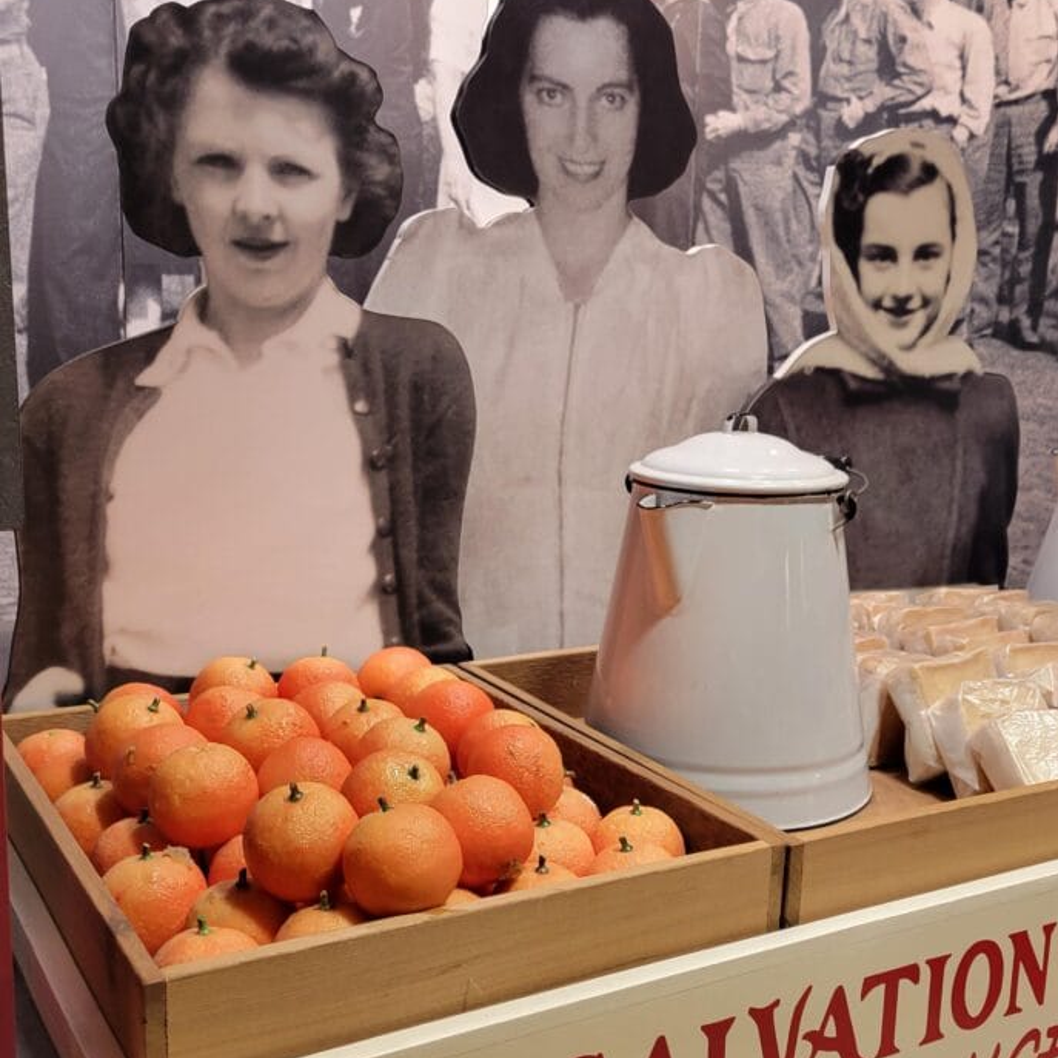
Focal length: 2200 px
Please report the distance between the lens and the wooden crate at 921,820. Answer in centimeters. Answer in a sentence.
The depth is 153 cm.
Please report the distance between the lens and the cardboard cutout of woman at 572,291. Answer in centimeters. Answer in a sentence.
The depth is 185 cm.
Please report the distance between the lens and the coffee pot lid at 738,467. Answer in centimeters. Answer in a sentence.
The depth is 158 cm.
Please report the distance between the lens and the white enamel coffee pot at 738,627. Answer in centimeters. Answer in a sentence.
The depth is 159 cm.
Please report the distance between the lens and the pile of orange at 321,803. Answer in centimeters. Answer in a sentence.
The depth is 136 cm.
Please report the distance between the lens and the spot at pixel 812,703. Answer in centimeters. Answer in a sentence.
The depth is 162 cm.
